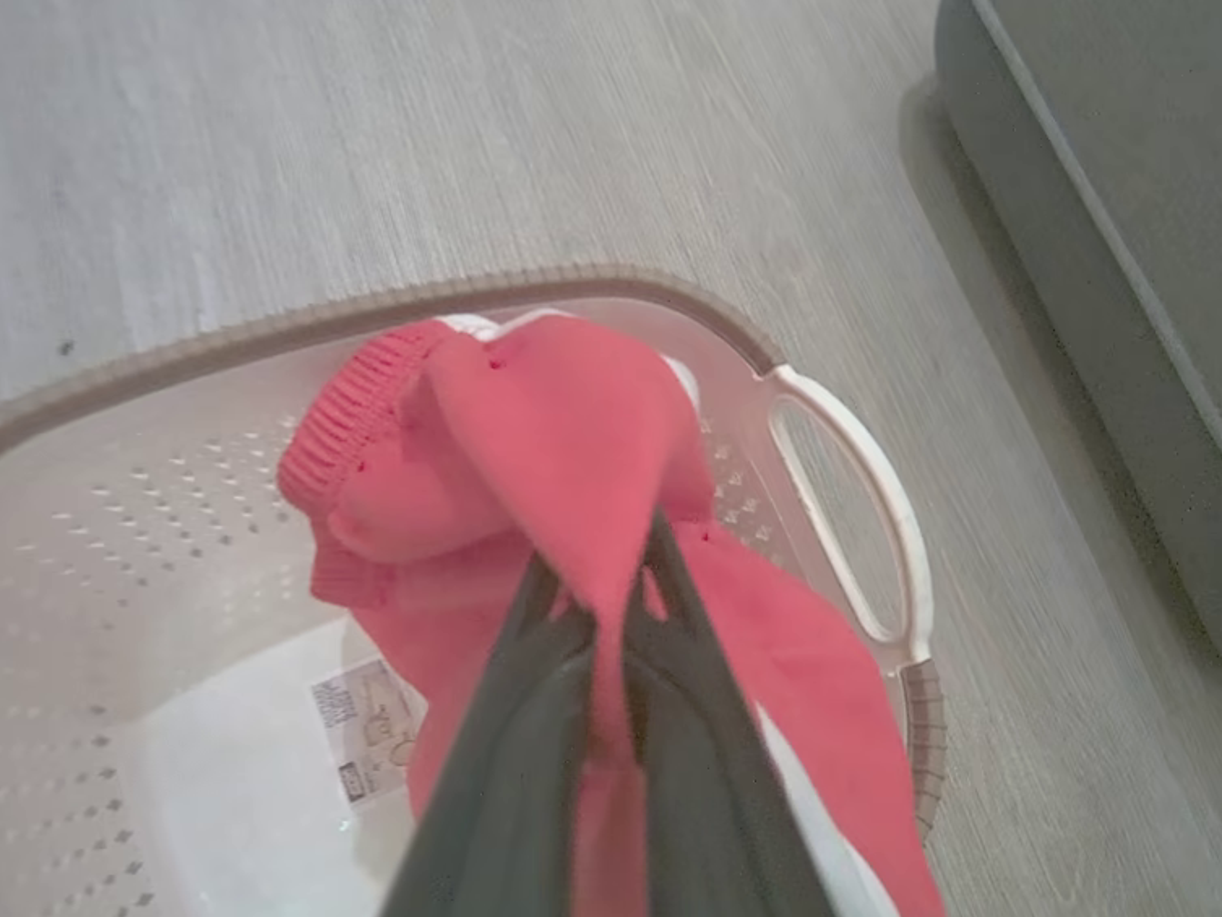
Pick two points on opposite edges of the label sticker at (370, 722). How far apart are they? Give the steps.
Actual span ≈ 5.6 cm
Edge pixels: (352, 667), (393, 791)
Span in the image = sqrt((393 - 352)^2 + (791 - 667)^2) = 131 px
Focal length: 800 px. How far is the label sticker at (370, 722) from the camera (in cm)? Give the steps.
Distance = focal length * actual span / span in the image = 800 * 5.6 / 131 = 34.2 cm
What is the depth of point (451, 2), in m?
0.52
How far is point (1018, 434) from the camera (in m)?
0.53
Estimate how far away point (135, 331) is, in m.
0.39
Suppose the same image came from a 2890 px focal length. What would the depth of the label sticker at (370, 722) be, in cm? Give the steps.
Distance = focal length * actual span / span in the image = 2890 * 5.6 / 131 = 123.5 cm
